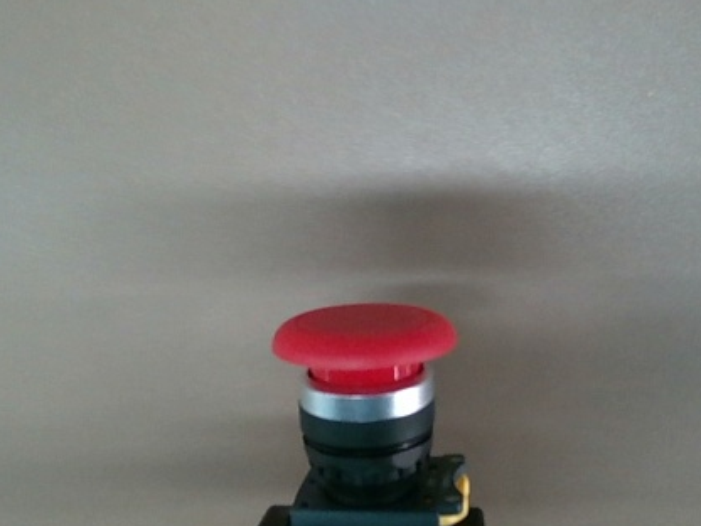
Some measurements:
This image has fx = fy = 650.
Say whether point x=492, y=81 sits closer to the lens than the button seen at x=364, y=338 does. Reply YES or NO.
NO
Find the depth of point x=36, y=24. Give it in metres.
Estimated at 0.233 m.
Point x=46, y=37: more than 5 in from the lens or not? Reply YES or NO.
YES
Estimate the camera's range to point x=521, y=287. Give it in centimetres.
Somewhere near 21.5 cm.
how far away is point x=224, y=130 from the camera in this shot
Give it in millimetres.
I'd say 226 mm.
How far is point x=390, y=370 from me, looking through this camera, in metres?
Close to 0.134 m.
